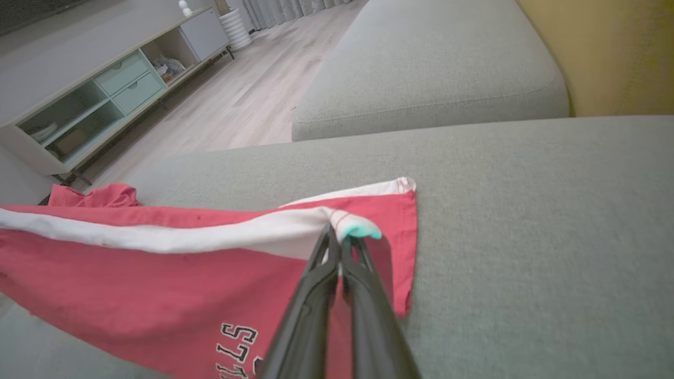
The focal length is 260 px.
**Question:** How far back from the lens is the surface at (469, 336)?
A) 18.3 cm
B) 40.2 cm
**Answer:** A) 18.3 cm

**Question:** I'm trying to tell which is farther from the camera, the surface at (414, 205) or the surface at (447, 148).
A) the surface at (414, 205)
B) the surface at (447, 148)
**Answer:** B) the surface at (447, 148)

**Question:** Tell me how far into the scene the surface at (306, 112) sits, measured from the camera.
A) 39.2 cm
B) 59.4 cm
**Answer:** B) 59.4 cm

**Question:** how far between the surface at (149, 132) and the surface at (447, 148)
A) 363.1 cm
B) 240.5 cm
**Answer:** B) 240.5 cm

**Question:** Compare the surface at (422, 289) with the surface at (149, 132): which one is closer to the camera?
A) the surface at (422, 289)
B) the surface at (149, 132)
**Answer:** A) the surface at (422, 289)

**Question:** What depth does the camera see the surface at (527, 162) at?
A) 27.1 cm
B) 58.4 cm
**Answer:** A) 27.1 cm

